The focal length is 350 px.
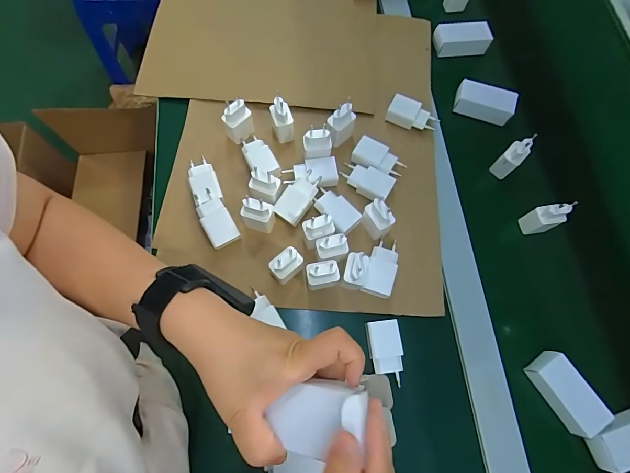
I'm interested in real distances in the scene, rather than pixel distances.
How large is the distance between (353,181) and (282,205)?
0.110 m

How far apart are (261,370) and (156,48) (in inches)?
51.01

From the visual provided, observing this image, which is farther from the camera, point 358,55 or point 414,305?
point 358,55

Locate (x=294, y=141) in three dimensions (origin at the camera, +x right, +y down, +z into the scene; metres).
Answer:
(-0.032, -0.149, 0.539)

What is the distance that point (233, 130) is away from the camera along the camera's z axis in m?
0.528

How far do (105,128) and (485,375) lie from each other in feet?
3.224

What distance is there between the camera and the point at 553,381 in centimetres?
43.0

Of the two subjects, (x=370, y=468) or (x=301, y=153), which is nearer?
(x=370, y=468)

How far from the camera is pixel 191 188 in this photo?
48.1 cm

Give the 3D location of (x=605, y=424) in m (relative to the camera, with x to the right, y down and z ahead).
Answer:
(0.345, 0.223, 0.411)

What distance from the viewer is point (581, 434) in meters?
0.418

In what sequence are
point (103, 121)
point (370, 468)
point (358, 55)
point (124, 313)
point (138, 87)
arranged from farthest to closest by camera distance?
point (138, 87) → point (103, 121) → point (358, 55) → point (124, 313) → point (370, 468)

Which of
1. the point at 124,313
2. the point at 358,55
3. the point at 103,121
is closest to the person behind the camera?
the point at 124,313

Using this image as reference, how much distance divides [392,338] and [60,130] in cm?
97.2

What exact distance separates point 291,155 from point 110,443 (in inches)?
17.01

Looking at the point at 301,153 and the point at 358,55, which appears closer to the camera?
the point at 301,153

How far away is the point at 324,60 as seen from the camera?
0.796 m

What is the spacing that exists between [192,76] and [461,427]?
121.6 cm

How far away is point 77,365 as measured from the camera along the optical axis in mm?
186

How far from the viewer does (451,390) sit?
442 millimetres

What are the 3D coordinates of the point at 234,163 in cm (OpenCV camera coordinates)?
(-12.4, -11.2, 53.0)

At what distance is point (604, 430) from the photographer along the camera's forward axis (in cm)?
41.2

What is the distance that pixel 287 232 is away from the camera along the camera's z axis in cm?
49.1
